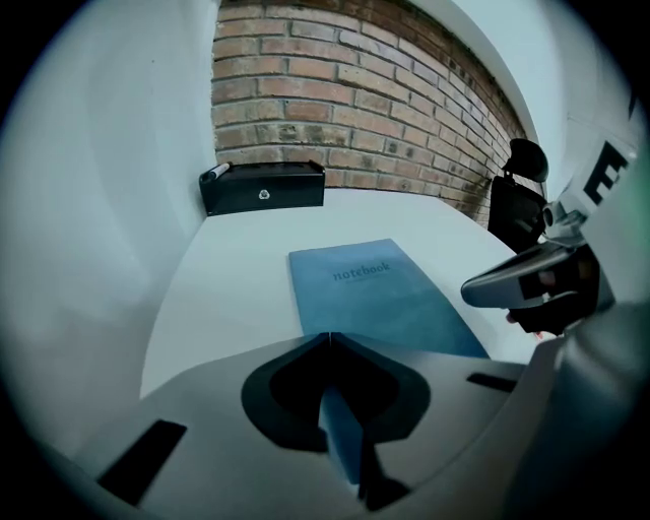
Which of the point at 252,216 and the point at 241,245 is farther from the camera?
the point at 252,216

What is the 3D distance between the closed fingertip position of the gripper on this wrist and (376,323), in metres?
0.04

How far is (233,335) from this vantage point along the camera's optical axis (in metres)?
0.11

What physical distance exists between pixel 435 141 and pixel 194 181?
0.74m

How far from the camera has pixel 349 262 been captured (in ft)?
0.59

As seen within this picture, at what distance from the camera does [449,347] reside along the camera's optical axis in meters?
0.12

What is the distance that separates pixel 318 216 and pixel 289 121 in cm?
26.7

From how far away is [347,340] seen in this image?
0.09m

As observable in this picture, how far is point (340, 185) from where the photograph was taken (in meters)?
0.45

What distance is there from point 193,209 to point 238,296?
22.5 centimetres

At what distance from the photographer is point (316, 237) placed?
0.763 feet

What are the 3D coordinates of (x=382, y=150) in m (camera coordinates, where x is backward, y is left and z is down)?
(-0.403, -0.171, -0.337)

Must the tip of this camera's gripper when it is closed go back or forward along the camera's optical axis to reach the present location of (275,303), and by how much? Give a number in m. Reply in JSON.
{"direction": "forward", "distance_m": 0.033}

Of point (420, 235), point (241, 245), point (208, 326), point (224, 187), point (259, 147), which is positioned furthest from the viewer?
point (259, 147)

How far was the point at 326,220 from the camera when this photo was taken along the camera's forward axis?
27.6 centimetres

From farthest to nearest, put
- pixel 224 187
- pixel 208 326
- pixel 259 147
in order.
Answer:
pixel 259 147
pixel 224 187
pixel 208 326

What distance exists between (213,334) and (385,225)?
1.008 ft

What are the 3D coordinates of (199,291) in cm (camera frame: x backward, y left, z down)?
(-13.7, 13.8, 3.5)

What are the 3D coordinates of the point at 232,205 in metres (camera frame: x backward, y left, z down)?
(-0.260, 0.183, -0.104)

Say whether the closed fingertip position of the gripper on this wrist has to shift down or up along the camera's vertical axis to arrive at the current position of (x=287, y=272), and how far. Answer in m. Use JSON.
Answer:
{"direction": "up", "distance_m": 0.038}

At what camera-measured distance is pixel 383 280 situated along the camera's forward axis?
0.16 meters

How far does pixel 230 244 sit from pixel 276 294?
11.6 centimetres

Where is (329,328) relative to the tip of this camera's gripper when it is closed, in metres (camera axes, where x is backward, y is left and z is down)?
(-0.020, 0.006, 0.008)

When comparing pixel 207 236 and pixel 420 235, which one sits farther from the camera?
pixel 420 235

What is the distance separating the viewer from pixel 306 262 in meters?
0.17

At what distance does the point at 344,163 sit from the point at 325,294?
41.0 centimetres

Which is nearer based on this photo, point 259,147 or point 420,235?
point 420,235
